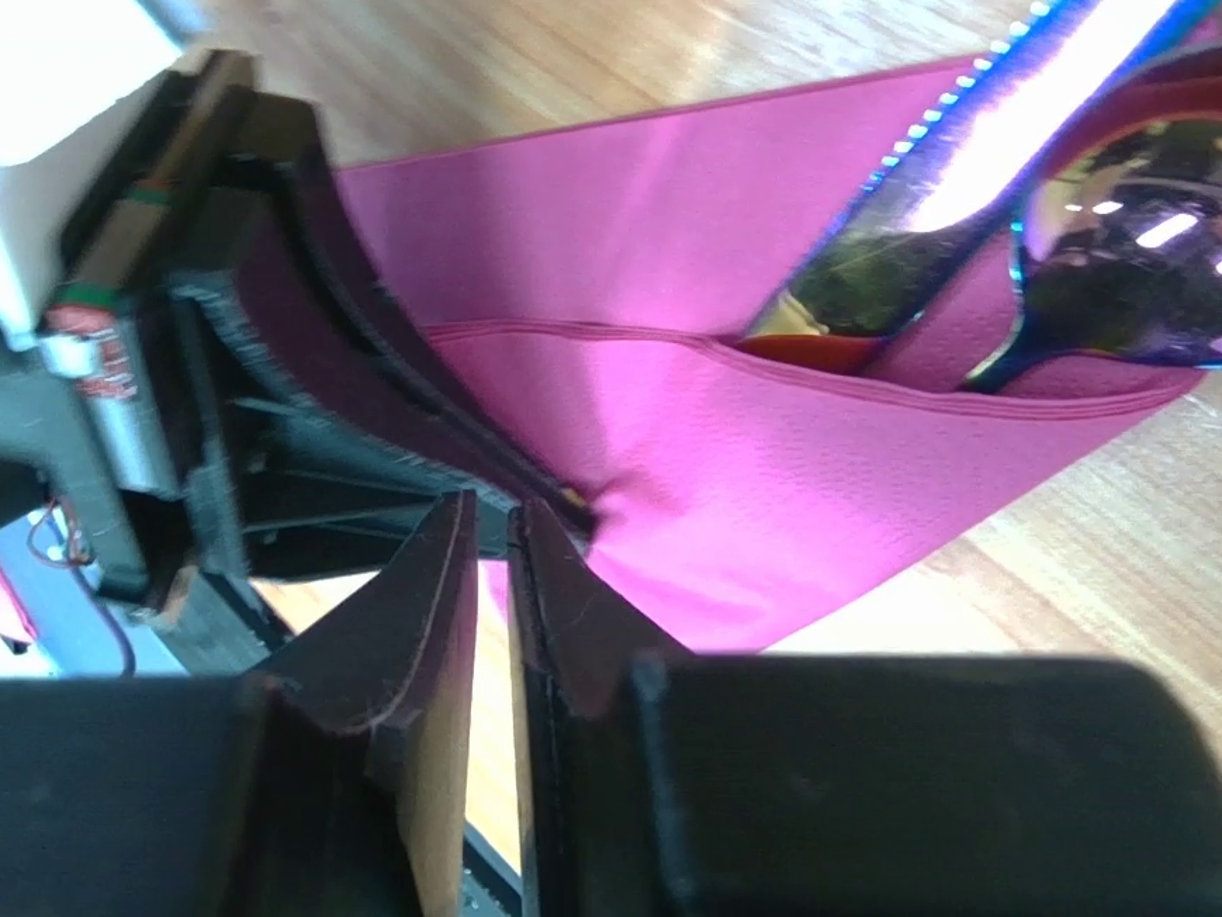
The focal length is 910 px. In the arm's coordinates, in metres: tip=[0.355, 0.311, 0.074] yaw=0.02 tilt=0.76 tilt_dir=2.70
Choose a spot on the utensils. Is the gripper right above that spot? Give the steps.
Utensils: at (1210, 221)
Spot straight below the gripper: (671, 374)
Offset right in the picture ≈ 0.075 m
Offset up in the picture ≈ 0.056 m
Picture right, in the arm's axes = (cos(yaw), sin(yaw)) = (cos(0.02), sin(0.02)) = (1.000, 0.020)
Picture up, in the arm's axes = (-sin(yaw), cos(yaw)) = (-0.020, 1.000)
Move = offset right × picture right + offset up × picture up = 0.075 × (1.000, 0.020) + 0.056 × (-0.020, 1.000) = (0.074, 0.058) m
Goal = tip + move = (0.355, 0.311) + (0.074, 0.058) = (0.429, 0.369) m
Length of the move = √(0.074² + 0.058²) = 0.094 m
Lined up (within 0.02 m)? 0.094 ≥ 0.02, so no
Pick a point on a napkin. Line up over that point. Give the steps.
Napkin: at (788, 474)
Spot straight below the gripper: (671, 374)
Offset right in the picture ≈ 0.028 m
Offset up in the picture ≈ -0.010 m
Picture right, in the arm's axes = (cos(yaw), sin(yaw)) = (cos(0.02), sin(0.02)) = (1.000, 0.020)
Picture up, in the arm's axes = (-sin(yaw), cos(yaw)) = (-0.020, 1.000)
Move = offset right × picture right + offset up × picture up = 0.028 × (1.000, 0.020) + (-0.010) × (-0.020, 1.000) = (0.028, -0.009) m
Goal = tip + move = (0.355, 0.311) + (0.028, -0.009) = (0.383, 0.302) m
Length of the move = √(0.028² + (-0.009)²) = 0.029 m
Lined up to begin with (within 0.02 m)? 0.029 ≥ 0.02, so no
